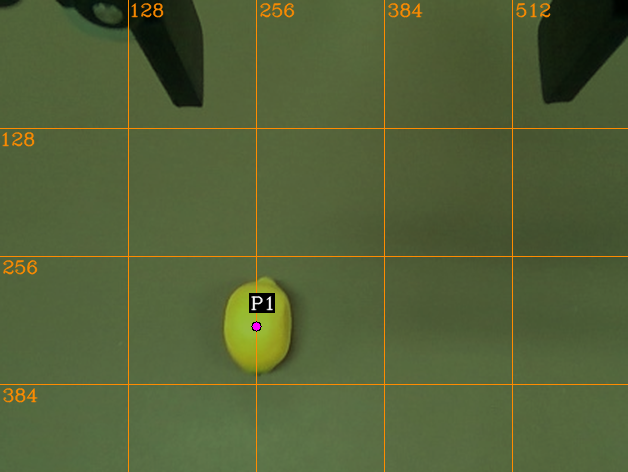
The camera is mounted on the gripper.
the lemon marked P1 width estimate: 63 millimetres
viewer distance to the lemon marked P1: 508 millimetres
